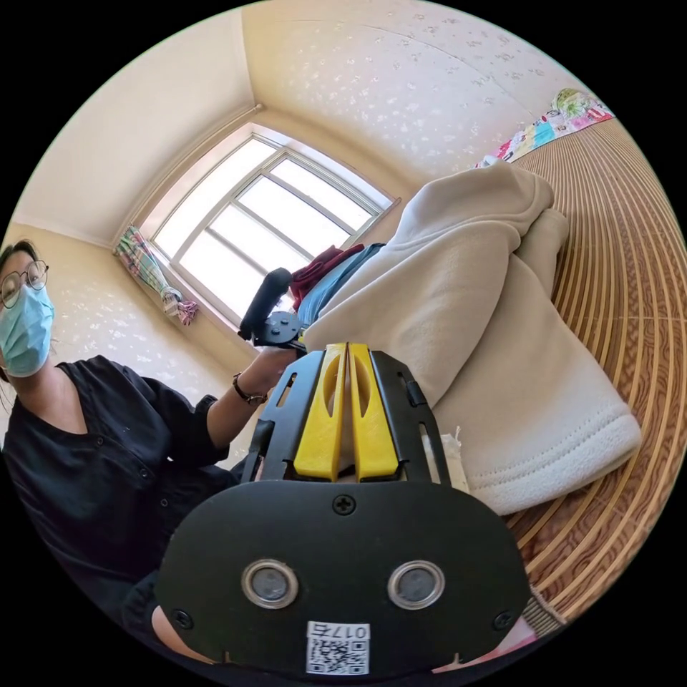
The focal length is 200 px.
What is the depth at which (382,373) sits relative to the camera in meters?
0.10

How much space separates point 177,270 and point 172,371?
3.860ft

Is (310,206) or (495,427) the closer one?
(495,427)

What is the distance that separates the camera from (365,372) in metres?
0.10

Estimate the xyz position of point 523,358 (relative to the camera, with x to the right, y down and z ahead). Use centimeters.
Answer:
(12.6, 0.6, 10.5)

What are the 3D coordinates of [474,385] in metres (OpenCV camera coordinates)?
(0.099, 0.027, 0.131)

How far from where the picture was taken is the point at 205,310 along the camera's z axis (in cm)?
152.7

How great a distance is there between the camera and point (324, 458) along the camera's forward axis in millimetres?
62

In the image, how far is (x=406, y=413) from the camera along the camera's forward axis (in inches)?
2.99

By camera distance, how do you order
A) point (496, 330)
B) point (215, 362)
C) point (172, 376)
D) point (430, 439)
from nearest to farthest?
point (430, 439) → point (496, 330) → point (172, 376) → point (215, 362)

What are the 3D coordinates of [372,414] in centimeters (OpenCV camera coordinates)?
(1.2, 2.6, 7.7)

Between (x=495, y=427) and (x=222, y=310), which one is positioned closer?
(x=495, y=427)

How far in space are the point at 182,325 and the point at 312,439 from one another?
207.1 cm

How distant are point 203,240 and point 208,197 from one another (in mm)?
554

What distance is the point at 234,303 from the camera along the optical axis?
1.70m

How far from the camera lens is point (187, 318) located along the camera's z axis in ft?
4.78

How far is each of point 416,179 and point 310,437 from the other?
7.032 feet

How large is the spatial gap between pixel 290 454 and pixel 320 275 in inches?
27.86

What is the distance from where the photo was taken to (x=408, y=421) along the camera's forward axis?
0.239 ft

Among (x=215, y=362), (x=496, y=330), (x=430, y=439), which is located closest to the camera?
(x=430, y=439)

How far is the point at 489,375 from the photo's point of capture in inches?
4.86

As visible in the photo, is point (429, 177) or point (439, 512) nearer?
point (439, 512)

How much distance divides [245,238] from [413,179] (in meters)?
1.69
